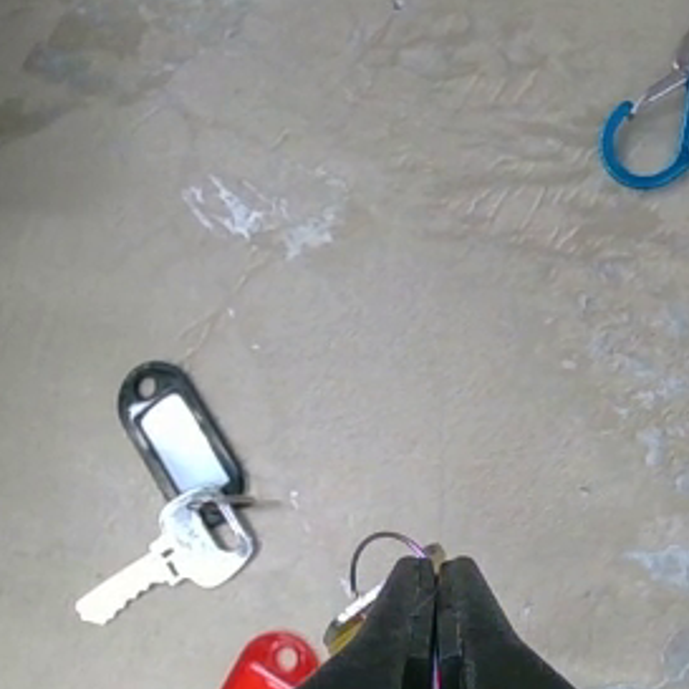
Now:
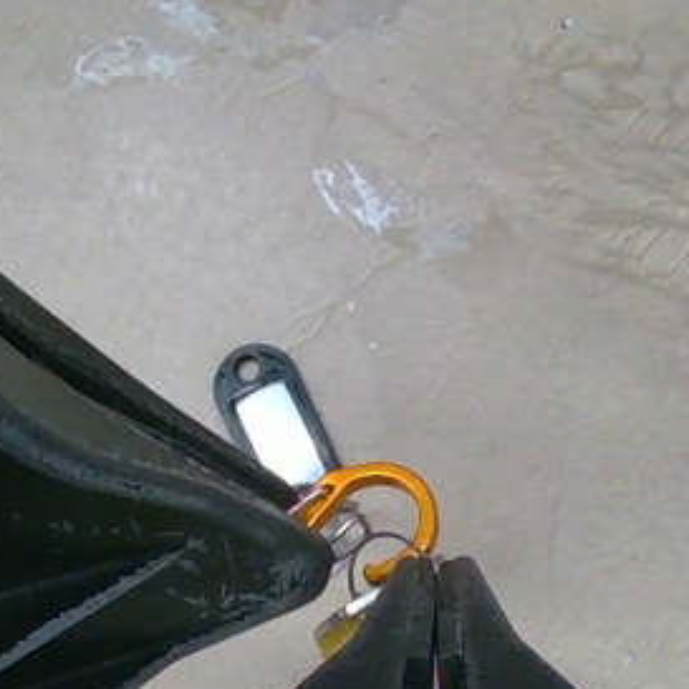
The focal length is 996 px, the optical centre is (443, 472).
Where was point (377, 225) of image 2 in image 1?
[245, 232]
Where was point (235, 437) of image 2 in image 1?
[142, 451]
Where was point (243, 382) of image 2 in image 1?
[143, 399]
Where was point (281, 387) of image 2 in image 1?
[176, 398]
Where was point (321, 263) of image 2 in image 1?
[200, 276]
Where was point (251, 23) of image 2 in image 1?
[112, 62]
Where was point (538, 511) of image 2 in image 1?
[424, 479]
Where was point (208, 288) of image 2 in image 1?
[104, 317]
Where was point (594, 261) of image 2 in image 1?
[449, 230]
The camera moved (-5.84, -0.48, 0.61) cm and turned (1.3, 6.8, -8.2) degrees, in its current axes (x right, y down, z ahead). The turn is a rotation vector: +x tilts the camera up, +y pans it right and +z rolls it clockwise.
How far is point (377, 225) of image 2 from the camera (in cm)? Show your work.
In image 1: (245, 232)
Lens distortion: small
With the camera's turn undone = (245, 232) rotated by (-1.3, -6.8, 8.2) degrees = (157, 214)
Parallax in x = 157 - 377 = -220 px
Pixels from centre = 157 - 443 = -286 px
Depth = (focal length × move right - pixels from centre × move ahead) / parallax = (996 × (-5.84) - (-286) × 0.61) / (-220) = (-5816.64 - (-174.46)) / (-220) = -5642.18 / (-220) = 25.6 cm
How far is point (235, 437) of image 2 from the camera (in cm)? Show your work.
In image 1: (142, 451)
Lens distortion: small
With the camera's turn undone = (142, 451) rotated by (-1.3, -6.8, 8.2) degrees = (13, 420)
Parallax in x = 13 - 235 = -222 px
Pixels from centre = 13 - 443 = -430 px
Depth = (focal length × move right - pixels from centre × move ahead) / parallax = (996 × (-5.84) - (-430) × 0.61) / (-222) = (-5816.64 - (-262.3)) / (-222) = -5554.34 / (-222) = 25.0 cm
